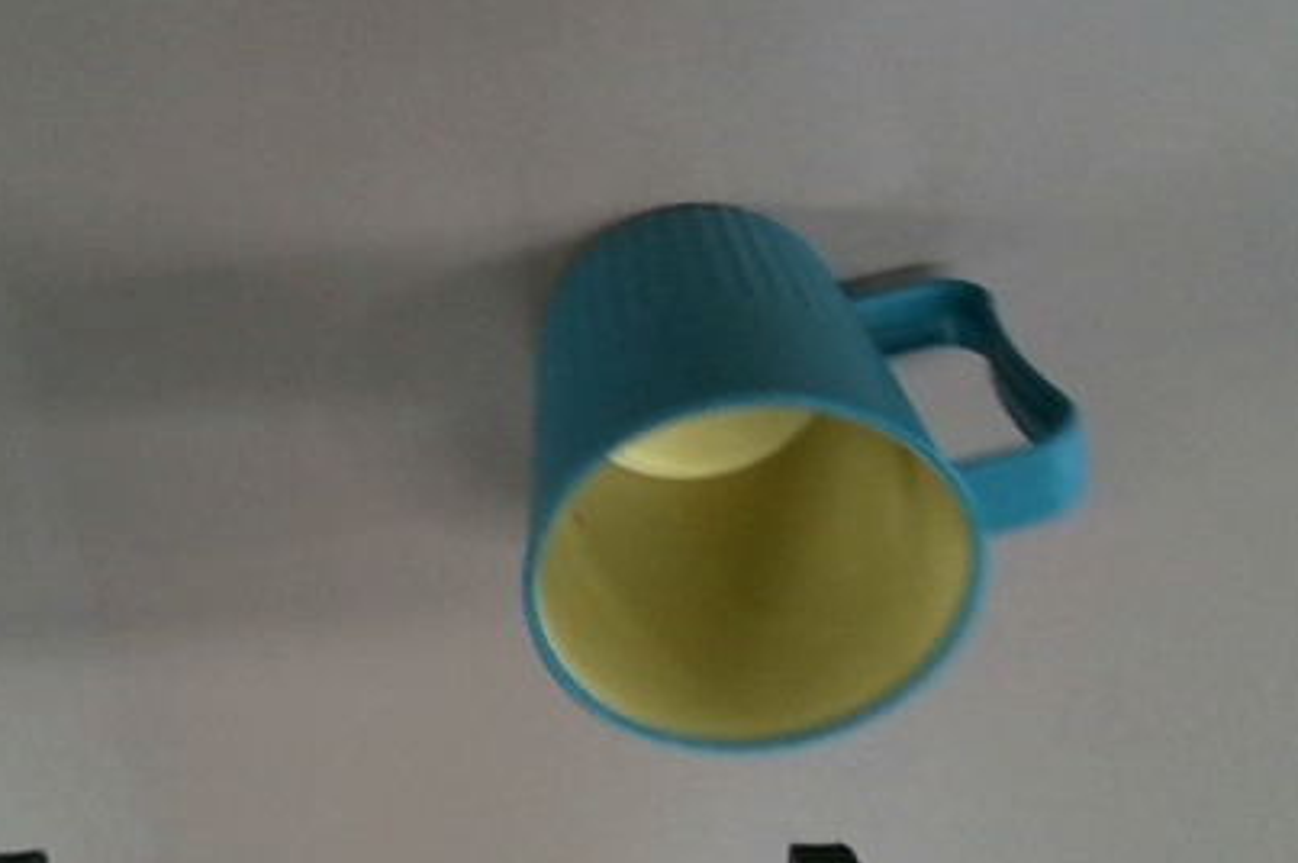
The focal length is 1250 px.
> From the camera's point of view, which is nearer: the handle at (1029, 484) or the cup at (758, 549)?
The handle.
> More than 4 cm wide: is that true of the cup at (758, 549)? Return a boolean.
True
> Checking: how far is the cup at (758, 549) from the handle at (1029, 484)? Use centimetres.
7.3 cm.
